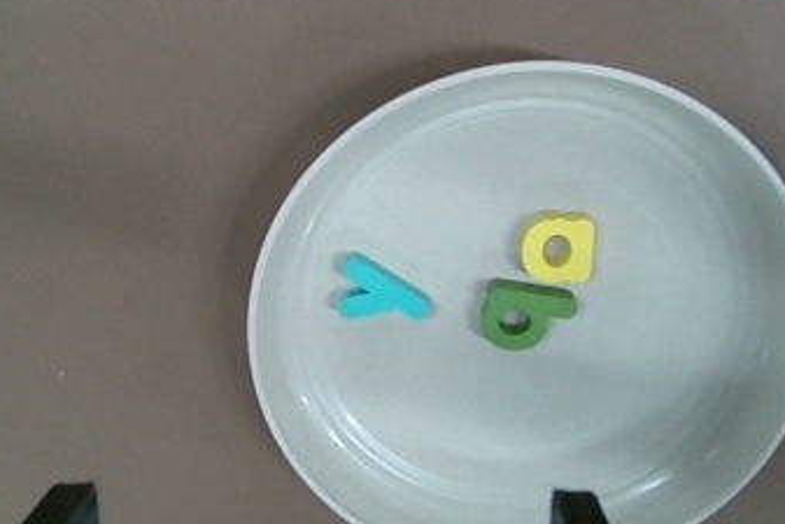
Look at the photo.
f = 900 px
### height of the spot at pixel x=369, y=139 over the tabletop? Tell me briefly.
Measured up from the tabletop, the spot at pixel x=369, y=139 is at 1.9 cm.

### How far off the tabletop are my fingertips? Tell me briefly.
The tool tip's height over the tabletop is 17.1 cm.

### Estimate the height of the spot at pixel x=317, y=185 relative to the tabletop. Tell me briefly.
Measured up from the tabletop, the spot at pixel x=317, y=185 is at 2.1 cm.

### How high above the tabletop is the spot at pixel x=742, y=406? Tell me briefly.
Relative to the tabletop, the height of the spot at pixel x=742, y=406 is 1.6 cm.

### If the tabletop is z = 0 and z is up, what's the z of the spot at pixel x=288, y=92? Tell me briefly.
Measured up from the tabletop, the spot at pixel x=288, y=92 is at 0.0 cm.

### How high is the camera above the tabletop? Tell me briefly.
The lens's height over the tabletop is 30.8 cm.

